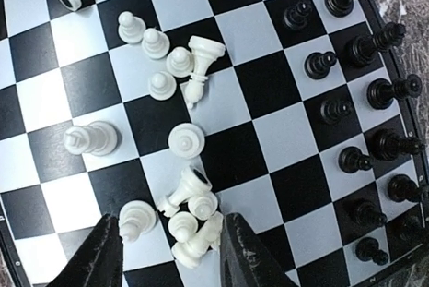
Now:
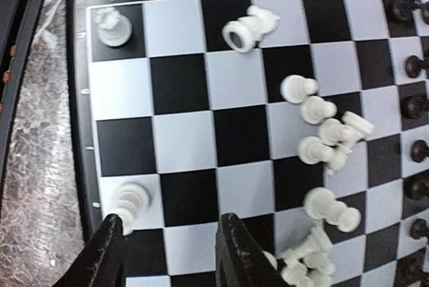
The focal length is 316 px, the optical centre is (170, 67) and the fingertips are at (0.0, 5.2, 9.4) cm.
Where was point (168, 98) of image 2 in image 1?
[25, 66]
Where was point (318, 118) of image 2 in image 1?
[160, 51]
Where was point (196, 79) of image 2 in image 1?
[45, 45]
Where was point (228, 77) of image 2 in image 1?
[70, 35]
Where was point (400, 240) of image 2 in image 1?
[328, 177]
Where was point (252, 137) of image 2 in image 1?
[99, 83]
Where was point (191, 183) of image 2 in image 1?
[54, 136]
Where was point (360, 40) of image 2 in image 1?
out of view
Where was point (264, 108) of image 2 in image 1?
[107, 55]
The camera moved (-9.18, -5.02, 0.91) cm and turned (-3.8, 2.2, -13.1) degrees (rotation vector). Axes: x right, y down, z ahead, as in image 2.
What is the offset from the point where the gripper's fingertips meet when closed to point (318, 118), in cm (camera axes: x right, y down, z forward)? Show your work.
Match in image 1: (160, 51)
Lens distortion: too large to triangulate
Depth ≈ 16.2 cm
Right of the camera ≈ 8.3 cm
Down from the camera ≈ 2.8 cm
Offset = (right, down, depth) − fingertips = (8.3, 2.8, 16.2) − (0.0, 5.2, 9.4) = (8.3, -2.4, 6.8) cm
Between the fingers? no
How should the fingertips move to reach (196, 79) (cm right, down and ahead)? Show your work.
Match in image 1: (45, 45)
Lens distortion: small
Corrected for the turn = (45, 45) rotated by (3.8, -2.2, 13.1) degrees = (40, -7)
Disparity in x = 40 − 196 = -156 px
Pixels from centre = 40 − 170 = -130 px
Depth = (focal length × move right − pixels from centre × move ahead) / disparity = (316 × (-9.18) − (-130) × 0.91) / (-156) = (-2900.88 − (-118.3)) / (-156) = -2782.58 / (-156) = 17.8 cm
Right of the camera = (x − centre x) × depth / focal length = (196 − 170) × 17.8 / 316 = 1.5 cm
Down from the camera = (y − centre y) × depth / focal length = (79 − 67) × 17.8 / 316 = 0.7 cm
Offset = (right, down, depth) − fingertips = (1.5, 0.7, 17.8) − (0.0, 5.2, 9.4) = (1.5, -4.5, 8.4) cm
Between the fingers? no
